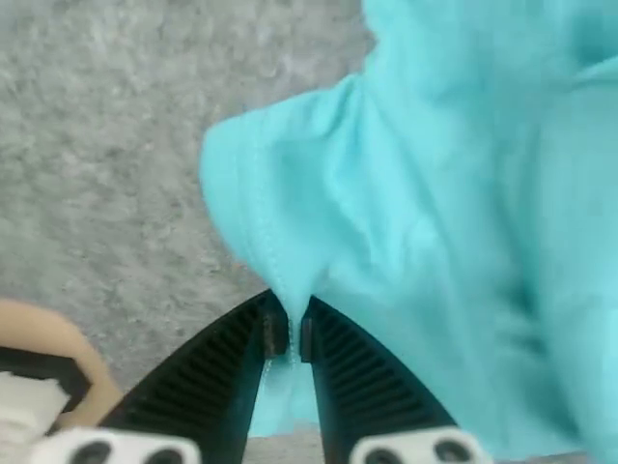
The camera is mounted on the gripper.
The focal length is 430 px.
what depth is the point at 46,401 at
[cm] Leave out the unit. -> 14.4
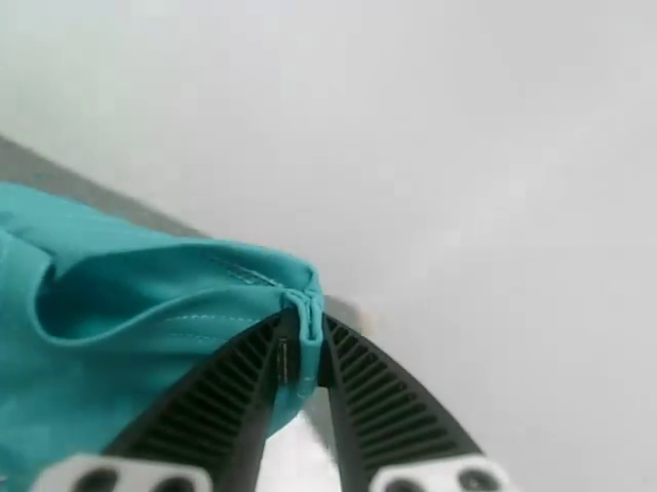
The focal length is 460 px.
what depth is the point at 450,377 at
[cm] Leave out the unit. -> 62.3
